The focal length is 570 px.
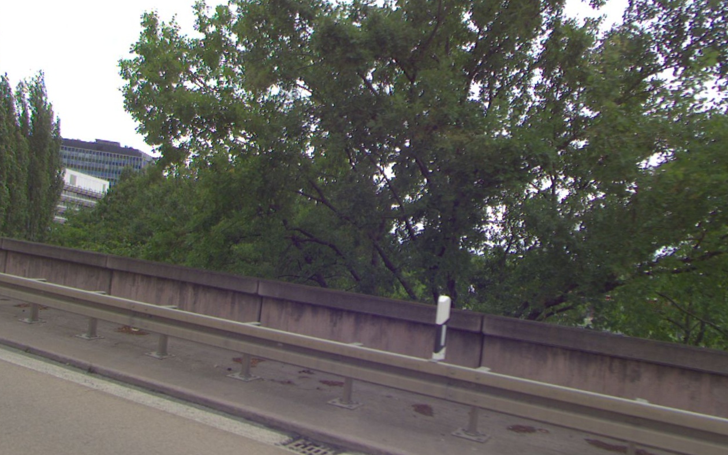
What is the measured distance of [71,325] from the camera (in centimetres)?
838

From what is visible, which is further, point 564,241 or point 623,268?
point 564,241

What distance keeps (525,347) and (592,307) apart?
126 centimetres

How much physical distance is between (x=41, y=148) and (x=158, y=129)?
51466 mm

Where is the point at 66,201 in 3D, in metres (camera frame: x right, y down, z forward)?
(-33.79, -2.74, 65.02)

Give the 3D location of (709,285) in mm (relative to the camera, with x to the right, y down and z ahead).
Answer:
(4398, 711, 7225)

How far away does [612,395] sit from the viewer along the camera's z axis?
5557 mm

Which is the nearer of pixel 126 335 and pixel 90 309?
pixel 90 309

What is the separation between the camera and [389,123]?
6931mm

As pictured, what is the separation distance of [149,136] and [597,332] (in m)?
8.17

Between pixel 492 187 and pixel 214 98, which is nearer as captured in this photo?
pixel 492 187

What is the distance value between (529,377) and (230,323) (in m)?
3.41

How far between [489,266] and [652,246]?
1032 centimetres

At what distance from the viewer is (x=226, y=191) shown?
28.1ft

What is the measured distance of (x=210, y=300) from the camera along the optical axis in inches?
313

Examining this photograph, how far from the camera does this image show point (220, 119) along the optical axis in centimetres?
1014

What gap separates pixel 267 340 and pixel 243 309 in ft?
6.30

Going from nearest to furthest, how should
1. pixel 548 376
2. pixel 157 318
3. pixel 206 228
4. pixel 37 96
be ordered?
pixel 548 376, pixel 157 318, pixel 206 228, pixel 37 96

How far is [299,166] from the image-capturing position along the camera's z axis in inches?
423

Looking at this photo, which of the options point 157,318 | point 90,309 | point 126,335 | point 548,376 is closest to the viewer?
point 548,376

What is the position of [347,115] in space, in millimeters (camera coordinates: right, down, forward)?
(-219, -1381, 7410)

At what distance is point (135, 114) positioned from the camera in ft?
36.6

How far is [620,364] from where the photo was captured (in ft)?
18.2
